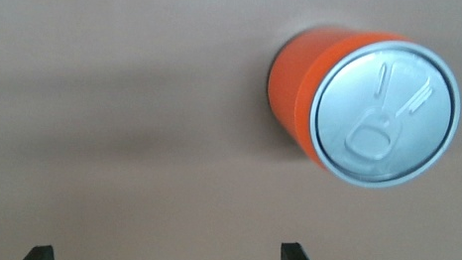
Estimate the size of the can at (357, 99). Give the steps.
Real size: about 25.2 cm
Endpoints: (274, 58), (448, 145)
Apparent size = sqrt((448 - 274)^2 + (145 - 58)^2) = 195 px
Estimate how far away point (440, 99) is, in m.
0.41
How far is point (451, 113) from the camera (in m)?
0.42
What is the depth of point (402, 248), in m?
0.69
